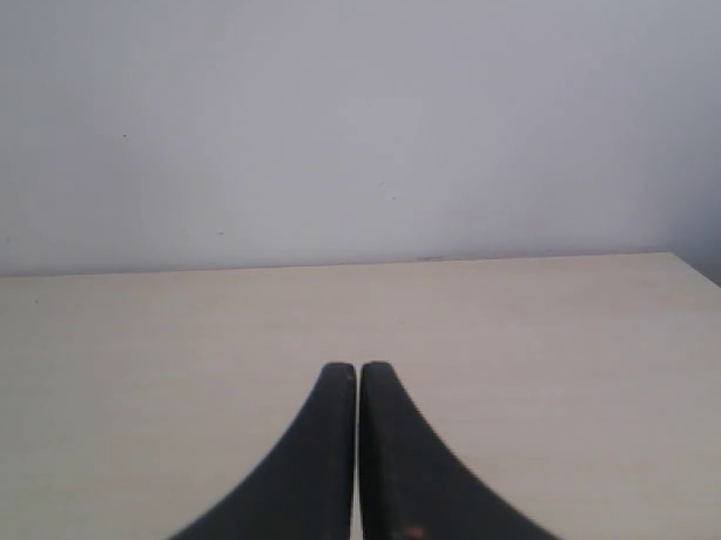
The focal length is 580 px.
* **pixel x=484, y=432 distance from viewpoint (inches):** 17
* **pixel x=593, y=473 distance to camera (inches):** 16
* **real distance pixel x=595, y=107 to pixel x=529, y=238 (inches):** 7
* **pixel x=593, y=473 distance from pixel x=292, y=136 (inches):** 17
